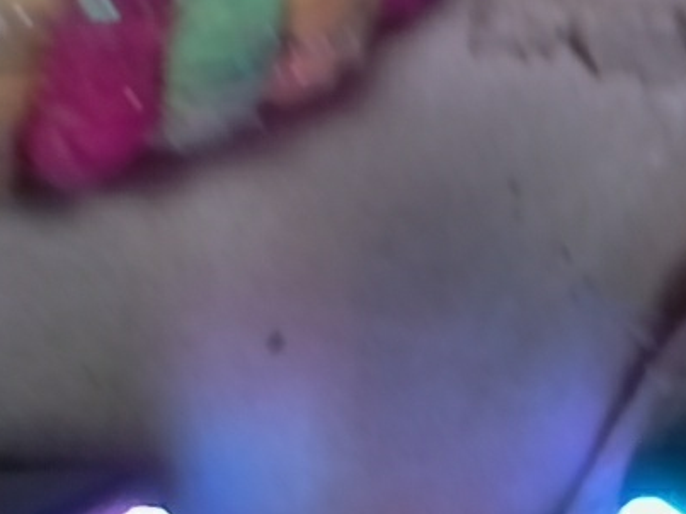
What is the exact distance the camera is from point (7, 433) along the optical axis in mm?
62

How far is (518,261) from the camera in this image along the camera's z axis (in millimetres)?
54

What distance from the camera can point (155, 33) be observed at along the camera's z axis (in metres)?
0.042

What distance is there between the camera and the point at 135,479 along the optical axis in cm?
6.1

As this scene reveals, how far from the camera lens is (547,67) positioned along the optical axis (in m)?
0.051

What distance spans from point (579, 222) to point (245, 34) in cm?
3.4

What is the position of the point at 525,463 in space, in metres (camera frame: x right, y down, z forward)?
(0.019, 0.022, 0.057)

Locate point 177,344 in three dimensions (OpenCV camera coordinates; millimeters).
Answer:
(-17, 9, 59)

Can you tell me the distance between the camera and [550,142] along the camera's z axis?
0.171ft

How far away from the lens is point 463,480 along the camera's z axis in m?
0.058

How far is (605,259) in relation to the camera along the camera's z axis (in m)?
0.053

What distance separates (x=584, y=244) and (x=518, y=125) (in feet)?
0.043

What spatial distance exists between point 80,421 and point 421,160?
46mm

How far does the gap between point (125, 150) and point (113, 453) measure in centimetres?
3.5

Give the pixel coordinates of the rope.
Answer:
[177, 41]
